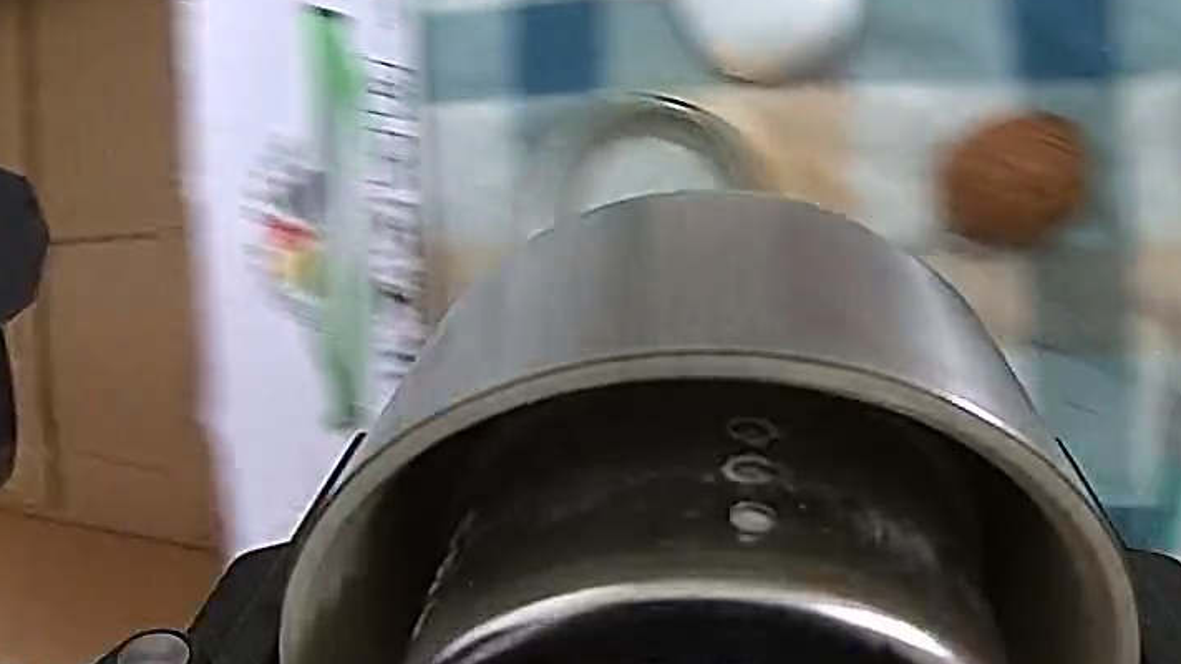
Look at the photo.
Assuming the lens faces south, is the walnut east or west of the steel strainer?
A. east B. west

B

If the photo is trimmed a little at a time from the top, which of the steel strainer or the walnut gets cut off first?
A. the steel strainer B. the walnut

B

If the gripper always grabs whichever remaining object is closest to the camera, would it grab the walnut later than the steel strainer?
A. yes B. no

A

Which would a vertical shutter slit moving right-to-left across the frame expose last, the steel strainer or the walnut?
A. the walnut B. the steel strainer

B

